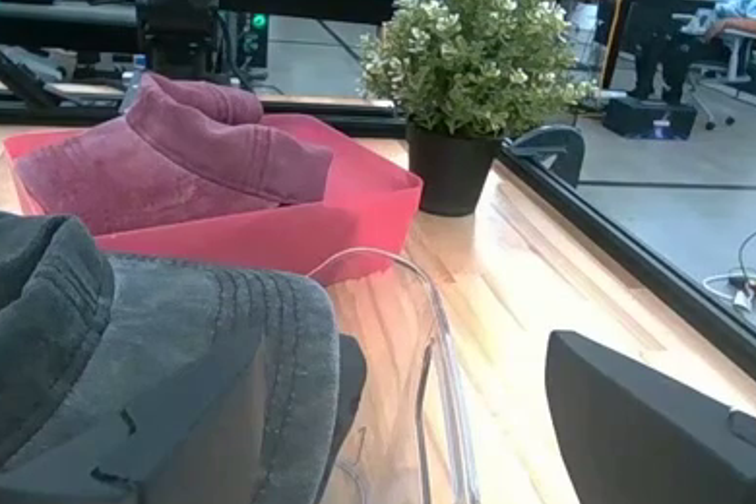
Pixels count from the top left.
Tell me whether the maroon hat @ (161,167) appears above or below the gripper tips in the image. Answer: Above
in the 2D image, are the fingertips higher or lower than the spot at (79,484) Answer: Higher
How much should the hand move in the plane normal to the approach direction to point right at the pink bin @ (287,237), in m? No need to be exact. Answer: 0.05 m left and 0.08 m down
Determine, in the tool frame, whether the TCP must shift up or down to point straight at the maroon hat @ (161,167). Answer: Down
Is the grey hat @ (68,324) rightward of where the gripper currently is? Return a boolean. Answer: False
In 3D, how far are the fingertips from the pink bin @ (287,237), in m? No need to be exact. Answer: 0.30 m
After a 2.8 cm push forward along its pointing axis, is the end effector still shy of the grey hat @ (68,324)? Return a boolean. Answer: True
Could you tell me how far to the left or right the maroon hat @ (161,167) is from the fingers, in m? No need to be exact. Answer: 0.13 m left
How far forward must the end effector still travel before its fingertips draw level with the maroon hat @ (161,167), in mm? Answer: 288 mm
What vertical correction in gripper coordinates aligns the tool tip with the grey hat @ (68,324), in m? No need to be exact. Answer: 0.03 m down
